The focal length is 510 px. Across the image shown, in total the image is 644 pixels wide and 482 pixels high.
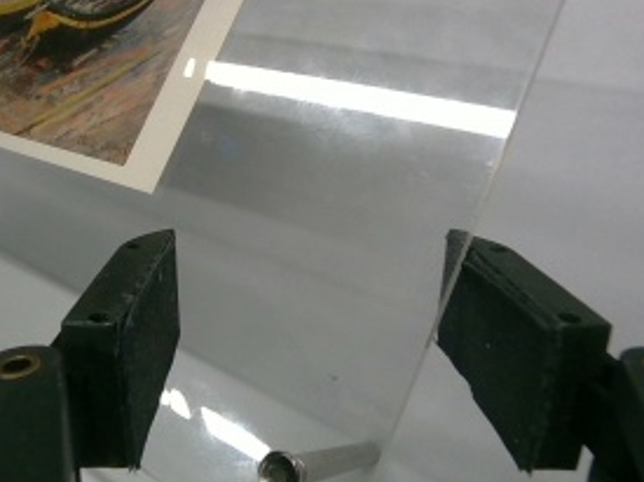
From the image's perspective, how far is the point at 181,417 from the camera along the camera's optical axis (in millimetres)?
161

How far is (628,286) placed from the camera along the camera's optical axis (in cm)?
16.8

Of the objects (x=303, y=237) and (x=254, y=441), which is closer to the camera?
(x=254, y=441)

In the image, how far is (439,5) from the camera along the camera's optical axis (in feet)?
0.905

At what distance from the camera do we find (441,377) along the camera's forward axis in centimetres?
15.8

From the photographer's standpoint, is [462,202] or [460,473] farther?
[462,202]

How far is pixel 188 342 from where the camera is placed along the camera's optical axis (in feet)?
0.580

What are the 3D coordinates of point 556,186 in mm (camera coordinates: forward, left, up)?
(195, -85, 20)

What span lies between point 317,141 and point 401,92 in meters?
0.047

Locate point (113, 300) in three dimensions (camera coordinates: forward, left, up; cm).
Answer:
(7.2, 3.1, -0.9)

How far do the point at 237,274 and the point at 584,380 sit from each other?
134mm

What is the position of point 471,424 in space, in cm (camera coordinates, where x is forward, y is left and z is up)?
(14.9, -4.2, -5.2)

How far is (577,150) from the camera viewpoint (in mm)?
203

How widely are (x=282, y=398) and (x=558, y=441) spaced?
0.312ft

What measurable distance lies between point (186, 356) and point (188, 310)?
0.75 inches

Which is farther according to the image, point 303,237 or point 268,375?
point 303,237

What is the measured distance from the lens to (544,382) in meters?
0.079

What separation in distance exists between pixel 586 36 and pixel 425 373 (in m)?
0.182

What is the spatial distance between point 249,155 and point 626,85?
159 mm

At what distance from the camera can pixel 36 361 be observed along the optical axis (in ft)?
0.207

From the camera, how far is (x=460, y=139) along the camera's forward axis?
8.53 inches

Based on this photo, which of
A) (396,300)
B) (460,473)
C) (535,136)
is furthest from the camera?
(535,136)

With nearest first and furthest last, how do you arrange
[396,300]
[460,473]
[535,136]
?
[460,473] < [396,300] < [535,136]
